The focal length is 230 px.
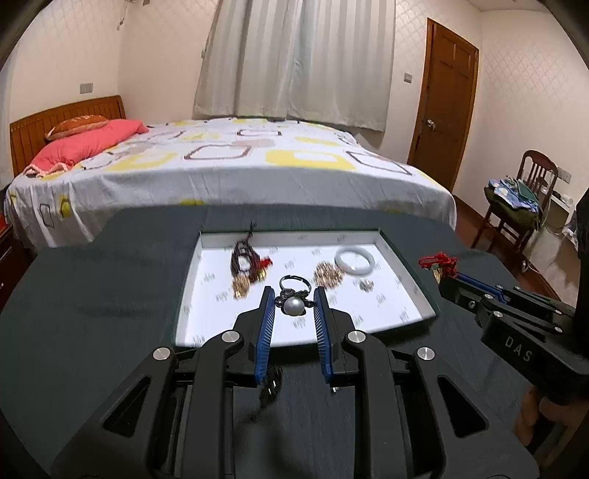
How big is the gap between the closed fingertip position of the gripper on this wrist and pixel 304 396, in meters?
0.138

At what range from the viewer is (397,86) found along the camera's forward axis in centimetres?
159.3

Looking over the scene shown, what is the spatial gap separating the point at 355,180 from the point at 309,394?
52.0 cm

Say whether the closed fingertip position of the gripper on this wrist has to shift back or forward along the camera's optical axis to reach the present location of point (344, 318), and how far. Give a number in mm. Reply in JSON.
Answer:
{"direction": "back", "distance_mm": 39}

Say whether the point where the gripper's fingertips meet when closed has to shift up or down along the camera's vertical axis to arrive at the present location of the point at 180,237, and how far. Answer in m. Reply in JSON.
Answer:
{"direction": "up", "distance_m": 0.035}

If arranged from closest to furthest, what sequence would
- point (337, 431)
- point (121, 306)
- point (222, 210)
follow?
point (337, 431)
point (121, 306)
point (222, 210)

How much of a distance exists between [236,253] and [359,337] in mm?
297

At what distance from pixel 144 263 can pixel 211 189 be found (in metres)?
0.291

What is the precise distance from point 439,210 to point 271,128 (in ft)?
3.429

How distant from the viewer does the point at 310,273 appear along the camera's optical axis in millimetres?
341

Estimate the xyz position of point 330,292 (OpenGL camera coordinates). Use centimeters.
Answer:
(5.1, -7.7, -31.4)

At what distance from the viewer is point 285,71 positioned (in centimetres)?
143.4

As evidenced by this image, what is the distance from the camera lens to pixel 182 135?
0.997 metres

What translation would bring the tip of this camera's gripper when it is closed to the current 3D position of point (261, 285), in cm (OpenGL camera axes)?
(-4.7, -3.2, -18.1)

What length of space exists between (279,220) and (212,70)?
5.578ft

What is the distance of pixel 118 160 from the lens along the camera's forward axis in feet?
2.081

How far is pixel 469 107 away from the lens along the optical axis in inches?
65.25

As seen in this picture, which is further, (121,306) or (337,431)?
(121,306)

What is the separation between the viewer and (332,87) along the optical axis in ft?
5.039

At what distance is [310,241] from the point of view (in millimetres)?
395

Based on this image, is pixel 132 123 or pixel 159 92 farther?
pixel 159 92

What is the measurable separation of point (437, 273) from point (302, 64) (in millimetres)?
1904

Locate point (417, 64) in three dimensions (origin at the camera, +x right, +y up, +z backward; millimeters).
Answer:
(1178, 1663, -1455)

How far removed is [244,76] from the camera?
1426 millimetres

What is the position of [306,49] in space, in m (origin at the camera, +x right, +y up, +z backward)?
(0.096, 1.493, -1.348)

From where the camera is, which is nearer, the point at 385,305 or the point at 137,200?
the point at 385,305

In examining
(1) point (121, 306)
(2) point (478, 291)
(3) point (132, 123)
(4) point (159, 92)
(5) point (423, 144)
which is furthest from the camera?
(5) point (423, 144)
